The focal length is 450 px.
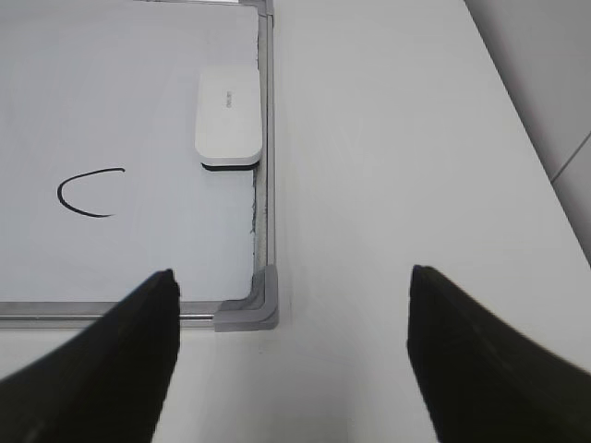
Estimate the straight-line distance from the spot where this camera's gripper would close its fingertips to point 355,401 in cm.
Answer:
22.8

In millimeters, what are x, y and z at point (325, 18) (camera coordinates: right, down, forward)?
(37, -243, 596)

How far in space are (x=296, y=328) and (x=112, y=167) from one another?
225 mm

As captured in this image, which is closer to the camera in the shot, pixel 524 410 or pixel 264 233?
pixel 524 410

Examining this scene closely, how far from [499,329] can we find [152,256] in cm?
31.9

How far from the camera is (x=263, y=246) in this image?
0.375 meters

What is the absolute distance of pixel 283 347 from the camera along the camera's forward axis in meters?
0.335

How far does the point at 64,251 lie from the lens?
0.364 metres

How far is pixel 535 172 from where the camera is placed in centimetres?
45.6

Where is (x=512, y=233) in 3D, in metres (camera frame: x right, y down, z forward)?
(0.192, 0.026, 0.409)

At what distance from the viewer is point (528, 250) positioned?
1.310 ft

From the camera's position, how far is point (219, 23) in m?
0.568

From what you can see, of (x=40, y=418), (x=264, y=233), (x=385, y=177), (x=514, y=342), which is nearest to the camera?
(x=40, y=418)

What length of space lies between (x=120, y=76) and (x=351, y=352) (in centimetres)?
37.6

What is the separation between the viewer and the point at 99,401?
0.074m

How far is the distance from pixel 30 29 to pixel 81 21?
0.057 metres

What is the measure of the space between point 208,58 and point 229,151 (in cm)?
17.1

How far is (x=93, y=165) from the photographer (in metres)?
0.418

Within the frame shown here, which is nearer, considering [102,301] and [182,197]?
[102,301]

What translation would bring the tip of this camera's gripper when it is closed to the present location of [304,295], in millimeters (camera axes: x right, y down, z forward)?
(6, 47, 240)

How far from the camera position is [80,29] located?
541mm

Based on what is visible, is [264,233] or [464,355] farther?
[264,233]

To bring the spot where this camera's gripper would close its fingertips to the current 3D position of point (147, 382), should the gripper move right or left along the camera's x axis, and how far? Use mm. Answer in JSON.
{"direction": "left", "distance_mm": 31}

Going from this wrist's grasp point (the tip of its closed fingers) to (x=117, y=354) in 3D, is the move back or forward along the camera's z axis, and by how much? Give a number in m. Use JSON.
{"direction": "back", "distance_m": 0.039}

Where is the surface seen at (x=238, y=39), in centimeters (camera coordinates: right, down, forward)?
(-7.1, -20.0, 55.0)

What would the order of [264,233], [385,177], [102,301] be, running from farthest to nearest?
1. [385,177]
2. [264,233]
3. [102,301]

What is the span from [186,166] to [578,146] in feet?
1.232
